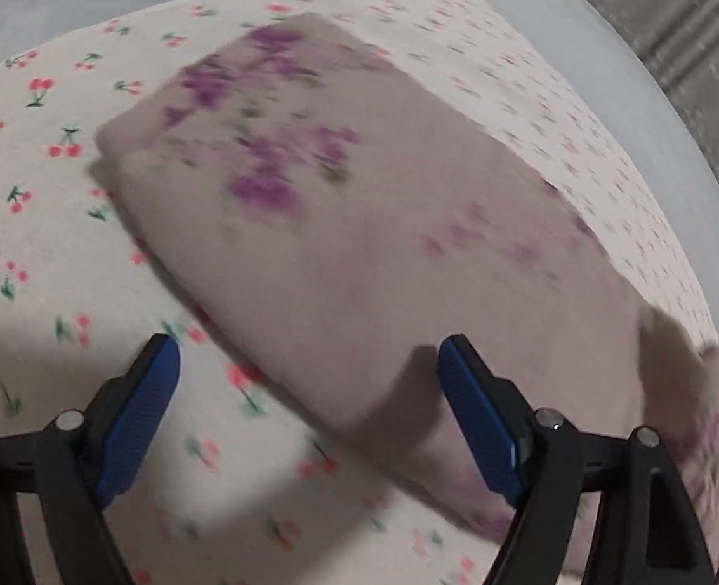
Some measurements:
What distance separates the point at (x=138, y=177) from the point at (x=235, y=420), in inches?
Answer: 3 inches
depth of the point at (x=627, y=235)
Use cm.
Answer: 28 centimetres
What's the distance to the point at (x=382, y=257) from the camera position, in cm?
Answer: 14 centimetres
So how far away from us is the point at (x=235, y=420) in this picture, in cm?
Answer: 11 centimetres
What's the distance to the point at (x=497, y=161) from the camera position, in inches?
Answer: 7 inches
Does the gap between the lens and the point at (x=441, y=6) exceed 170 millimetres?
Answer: yes
